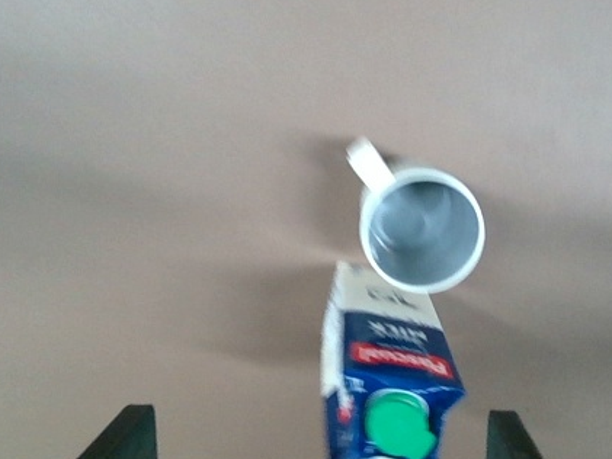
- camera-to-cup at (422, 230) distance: 476 mm
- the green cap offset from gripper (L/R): Right: 31 mm
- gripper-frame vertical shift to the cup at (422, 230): Up: 33 mm
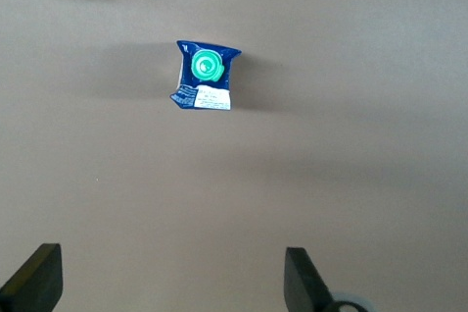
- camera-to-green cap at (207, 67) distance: 403 mm
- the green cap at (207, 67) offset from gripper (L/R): Right: 20 mm
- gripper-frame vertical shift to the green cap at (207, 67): Up: 102 mm
